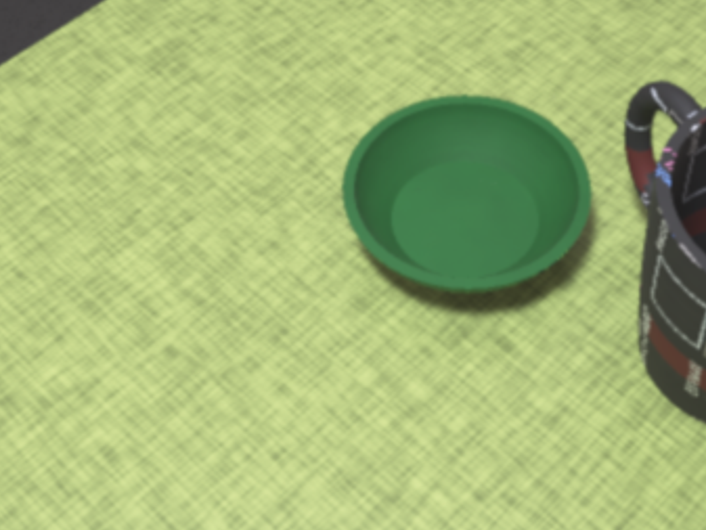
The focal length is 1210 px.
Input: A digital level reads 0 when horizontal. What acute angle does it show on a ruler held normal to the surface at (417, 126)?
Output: Around 29°
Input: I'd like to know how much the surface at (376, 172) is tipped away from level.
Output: Around 55°
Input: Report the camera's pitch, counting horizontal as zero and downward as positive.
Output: Around 54°
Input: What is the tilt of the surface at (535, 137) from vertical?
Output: Around 29°
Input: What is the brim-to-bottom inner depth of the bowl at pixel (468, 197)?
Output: Around 0.018m
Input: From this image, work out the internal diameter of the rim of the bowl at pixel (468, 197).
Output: Around 0.080m
